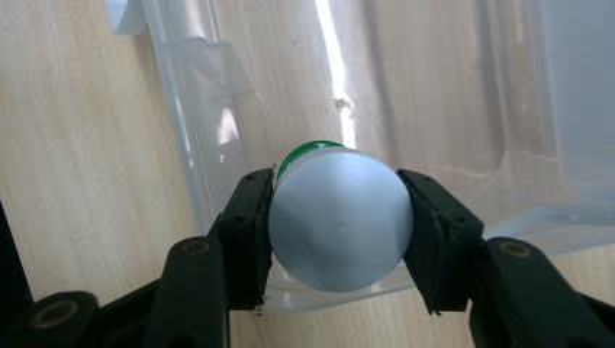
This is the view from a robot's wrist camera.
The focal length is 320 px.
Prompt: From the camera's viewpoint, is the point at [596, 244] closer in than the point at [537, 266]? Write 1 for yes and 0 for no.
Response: 0

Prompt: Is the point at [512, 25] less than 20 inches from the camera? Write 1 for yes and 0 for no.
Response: 1

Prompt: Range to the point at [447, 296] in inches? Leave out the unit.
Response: 2.9

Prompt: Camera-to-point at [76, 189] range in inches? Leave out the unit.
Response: 8.0

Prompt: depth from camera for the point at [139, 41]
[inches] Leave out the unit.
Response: 7.8

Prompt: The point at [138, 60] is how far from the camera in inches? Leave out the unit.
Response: 7.8

